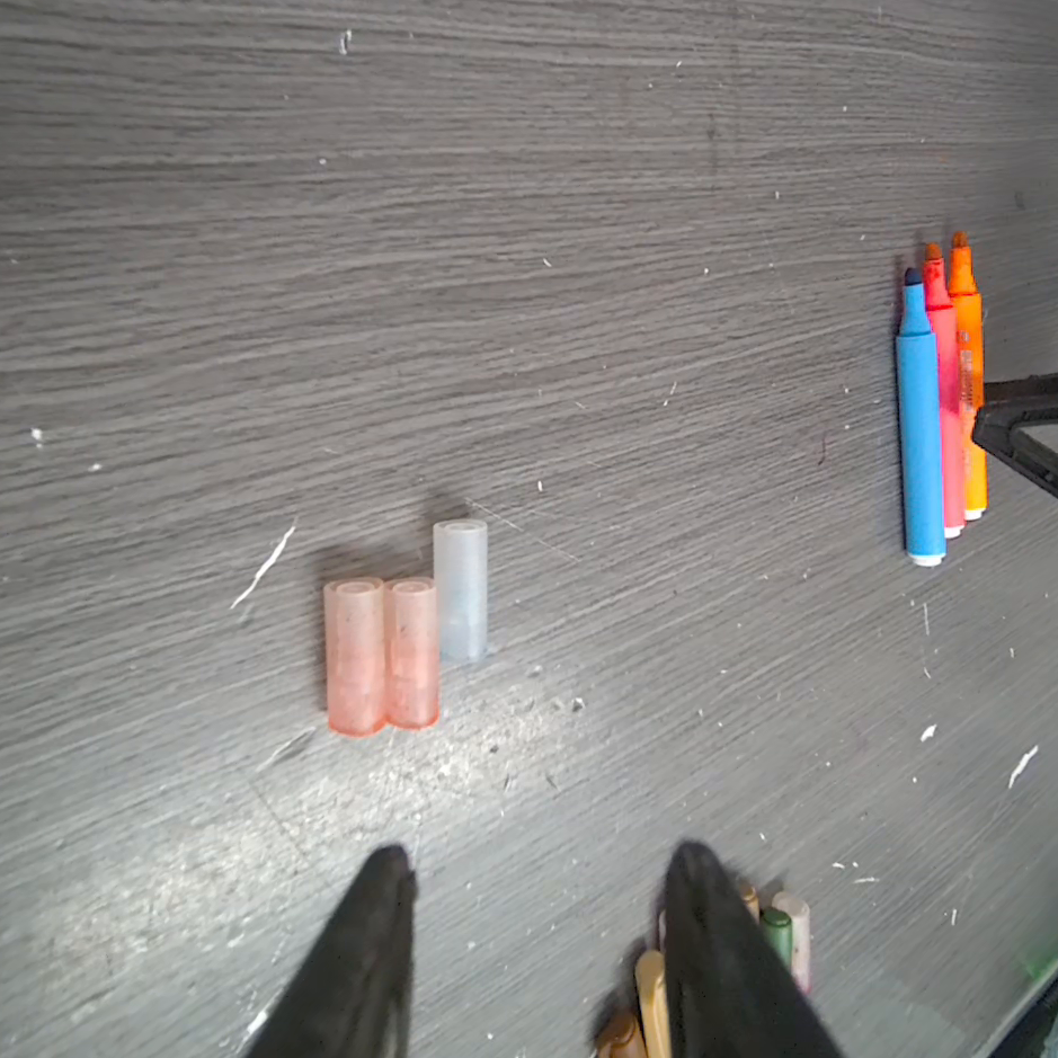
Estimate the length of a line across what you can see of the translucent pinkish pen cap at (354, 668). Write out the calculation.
Real size ≈ 3.8 cm
Edges: (354, 579), (354, 736)
Size in the image = 736 - 579 = 157 px
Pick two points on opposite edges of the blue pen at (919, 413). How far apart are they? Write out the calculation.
Real size ≈ 12.2 cm
Edges: (912, 268), (928, 566)
Size in the image = sqrt((928 - 912)^2 + (566 - 268)^2) = 298 px
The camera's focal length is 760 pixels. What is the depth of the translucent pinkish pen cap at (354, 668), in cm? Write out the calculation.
Distance = focal length * real size / size in the image = 760 * 3.8 / 157 = 18.4 cm
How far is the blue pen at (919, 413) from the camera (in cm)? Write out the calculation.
Distance = focal length * real size / size in the image = 760 * 12.2 / 298 = 31.1 cm
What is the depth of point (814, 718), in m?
0.32
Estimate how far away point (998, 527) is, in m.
0.39
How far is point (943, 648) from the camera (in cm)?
37.6
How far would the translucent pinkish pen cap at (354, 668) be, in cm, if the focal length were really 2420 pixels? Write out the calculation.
Distance = focal length * real size / size in the image = 2420 * 3.8 / 157 = 58.6 cm
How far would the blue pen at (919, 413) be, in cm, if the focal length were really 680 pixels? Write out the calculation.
Distance = focal length * real size / size in the image = 680 * 12.2 / 298 = 27.8 cm
